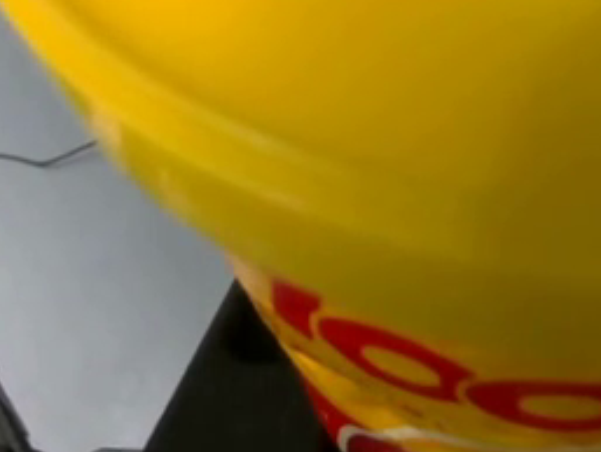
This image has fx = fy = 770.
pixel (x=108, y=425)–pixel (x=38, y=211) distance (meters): 0.4
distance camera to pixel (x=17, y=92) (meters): 1.6
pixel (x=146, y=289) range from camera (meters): 1.4
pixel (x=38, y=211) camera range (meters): 1.5
